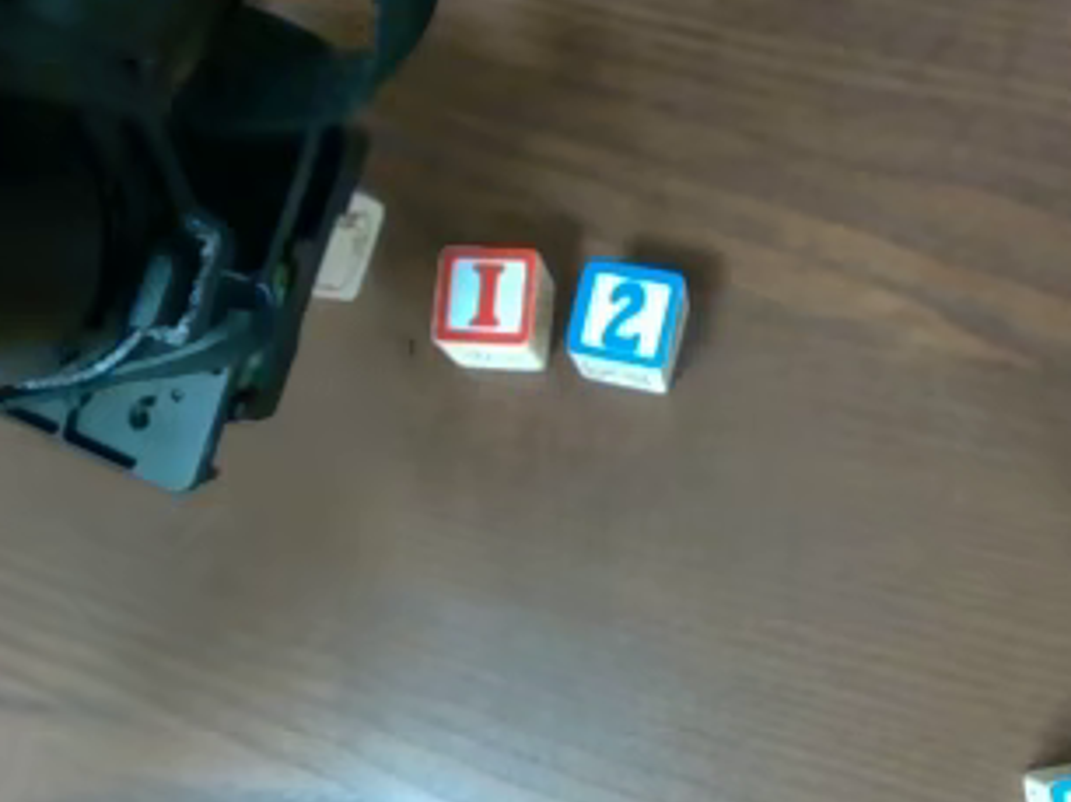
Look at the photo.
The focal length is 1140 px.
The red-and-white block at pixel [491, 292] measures 3.5 cm across.
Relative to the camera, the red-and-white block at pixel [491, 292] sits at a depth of 33.9 cm.
